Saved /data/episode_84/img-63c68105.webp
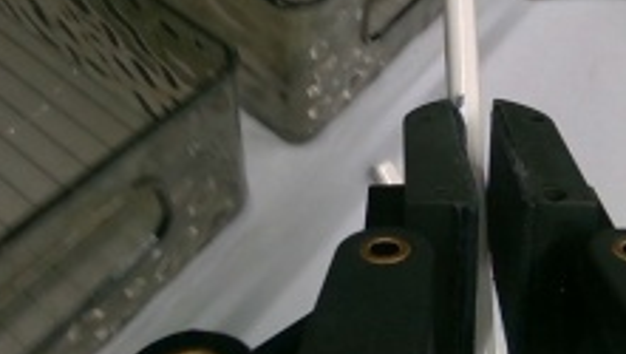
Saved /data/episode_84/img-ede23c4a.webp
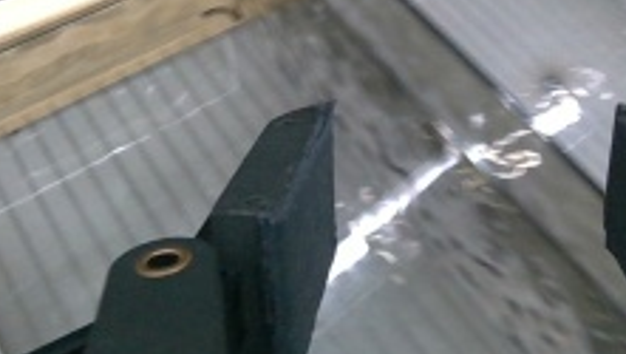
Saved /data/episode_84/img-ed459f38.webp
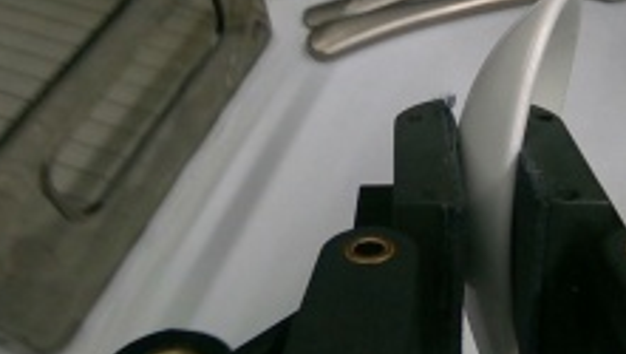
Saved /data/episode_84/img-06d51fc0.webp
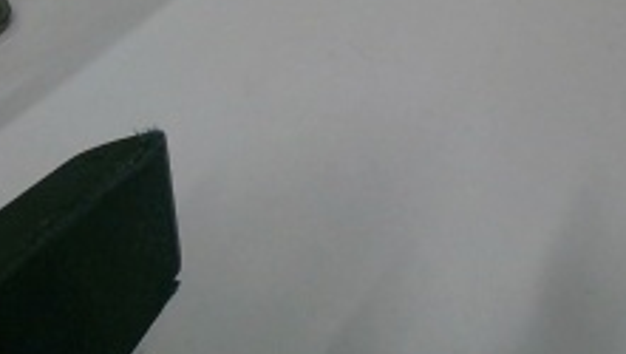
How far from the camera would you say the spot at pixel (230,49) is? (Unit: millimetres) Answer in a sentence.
The depth is 198 millimeters.
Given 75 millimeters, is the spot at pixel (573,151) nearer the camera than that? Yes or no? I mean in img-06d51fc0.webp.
no
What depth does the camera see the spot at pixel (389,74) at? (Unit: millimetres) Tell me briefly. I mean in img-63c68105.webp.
Looks like 263 millimeters.
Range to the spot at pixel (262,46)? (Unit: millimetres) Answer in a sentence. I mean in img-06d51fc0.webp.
The camera is 199 millimeters from the spot at pixel (262,46).
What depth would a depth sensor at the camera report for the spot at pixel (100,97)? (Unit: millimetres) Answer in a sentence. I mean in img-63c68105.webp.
I'd say 253 millimeters.
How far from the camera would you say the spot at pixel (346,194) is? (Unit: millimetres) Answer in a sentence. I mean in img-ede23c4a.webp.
It's 257 millimeters away.
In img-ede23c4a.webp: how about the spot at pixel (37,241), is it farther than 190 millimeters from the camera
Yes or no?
yes
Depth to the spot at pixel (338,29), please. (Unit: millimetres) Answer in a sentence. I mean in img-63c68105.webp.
I'd estimate 203 millimeters.
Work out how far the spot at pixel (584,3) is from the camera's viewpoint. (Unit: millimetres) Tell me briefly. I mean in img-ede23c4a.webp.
Roughly 305 millimeters from the viewpoint.
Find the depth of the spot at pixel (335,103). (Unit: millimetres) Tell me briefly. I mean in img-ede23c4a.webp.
Around 251 millimeters.
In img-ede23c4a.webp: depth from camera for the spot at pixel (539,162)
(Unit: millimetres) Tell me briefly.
Maybe 191 millimeters.
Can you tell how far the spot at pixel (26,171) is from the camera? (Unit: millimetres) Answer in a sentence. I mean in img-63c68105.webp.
That's 239 millimeters.
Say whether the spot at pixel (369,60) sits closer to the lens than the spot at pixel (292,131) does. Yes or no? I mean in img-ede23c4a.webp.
no
